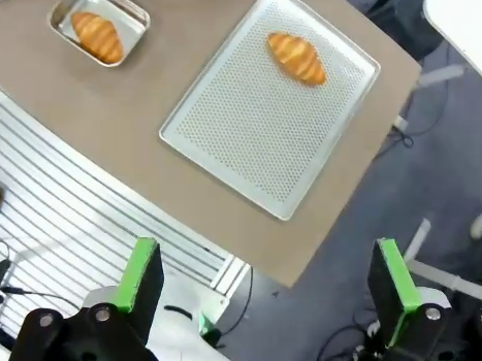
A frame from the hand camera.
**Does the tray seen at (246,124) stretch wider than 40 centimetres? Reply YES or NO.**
NO

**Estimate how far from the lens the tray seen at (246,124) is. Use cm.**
73.2 centimetres

